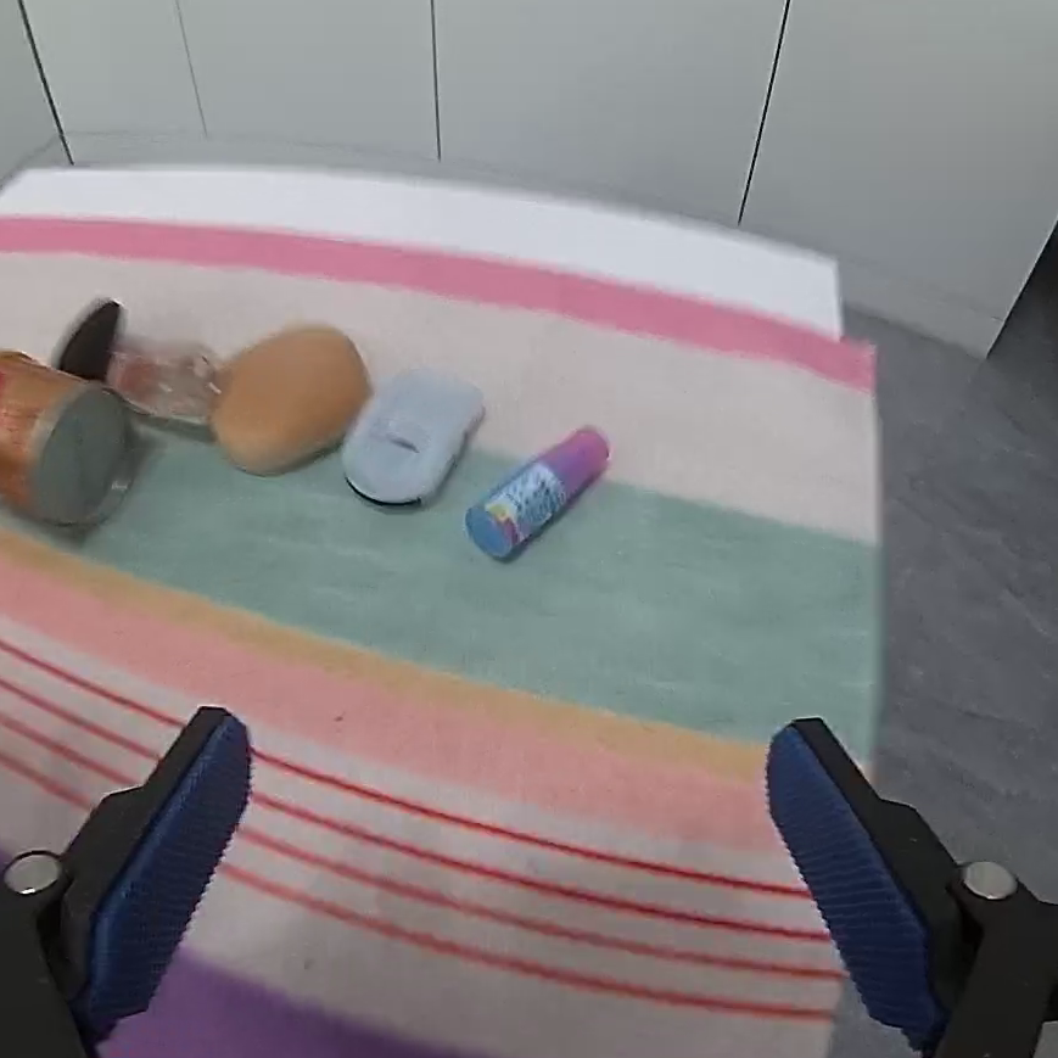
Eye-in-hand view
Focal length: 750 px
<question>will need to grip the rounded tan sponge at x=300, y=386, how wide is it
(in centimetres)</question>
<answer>6.3 cm</answer>
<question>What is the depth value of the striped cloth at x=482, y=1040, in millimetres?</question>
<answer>165 mm</answer>
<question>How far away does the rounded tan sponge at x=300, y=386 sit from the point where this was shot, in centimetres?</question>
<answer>27.1 cm</answer>
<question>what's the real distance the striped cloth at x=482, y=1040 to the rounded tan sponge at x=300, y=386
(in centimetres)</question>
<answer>22.8 cm</answer>
